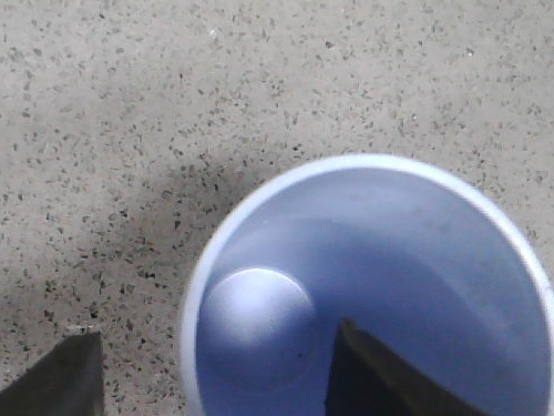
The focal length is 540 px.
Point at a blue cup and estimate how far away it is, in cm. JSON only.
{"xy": [381, 241], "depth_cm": 15.1}
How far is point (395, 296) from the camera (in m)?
0.162
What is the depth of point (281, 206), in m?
0.134
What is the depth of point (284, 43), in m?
0.226
